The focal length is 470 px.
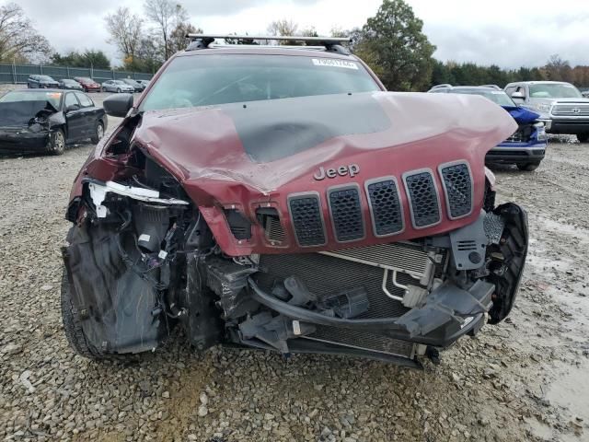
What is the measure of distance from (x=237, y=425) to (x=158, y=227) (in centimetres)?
102

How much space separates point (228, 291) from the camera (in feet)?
6.79

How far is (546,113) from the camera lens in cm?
1273

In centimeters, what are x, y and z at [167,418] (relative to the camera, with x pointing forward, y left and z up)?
(224, 61, -95)

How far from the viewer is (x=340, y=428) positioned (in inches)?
87.3

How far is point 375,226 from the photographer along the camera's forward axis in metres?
1.84

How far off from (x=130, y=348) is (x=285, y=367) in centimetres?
87

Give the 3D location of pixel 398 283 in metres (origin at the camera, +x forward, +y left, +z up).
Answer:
(2.12, -0.47, -0.28)

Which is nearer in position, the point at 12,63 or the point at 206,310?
the point at 206,310

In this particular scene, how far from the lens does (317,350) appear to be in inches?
88.0

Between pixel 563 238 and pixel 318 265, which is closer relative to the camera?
pixel 318 265

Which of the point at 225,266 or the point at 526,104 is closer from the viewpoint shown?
the point at 225,266

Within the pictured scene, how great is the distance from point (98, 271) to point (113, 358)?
503 mm

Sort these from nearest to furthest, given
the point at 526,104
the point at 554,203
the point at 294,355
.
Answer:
the point at 294,355
the point at 554,203
the point at 526,104

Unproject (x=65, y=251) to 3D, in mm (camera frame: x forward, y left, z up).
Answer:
(2227, 1094, -147)

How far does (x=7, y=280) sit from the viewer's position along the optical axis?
3598mm

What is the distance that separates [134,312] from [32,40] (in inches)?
2239

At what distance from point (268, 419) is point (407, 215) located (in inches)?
47.7

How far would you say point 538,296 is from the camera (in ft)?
12.0

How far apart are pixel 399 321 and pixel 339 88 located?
6.66 ft

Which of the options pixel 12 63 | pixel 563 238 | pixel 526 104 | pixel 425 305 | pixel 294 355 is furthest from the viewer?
pixel 12 63

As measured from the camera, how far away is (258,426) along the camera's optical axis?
2209 millimetres

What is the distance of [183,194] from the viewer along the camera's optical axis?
2.20 m
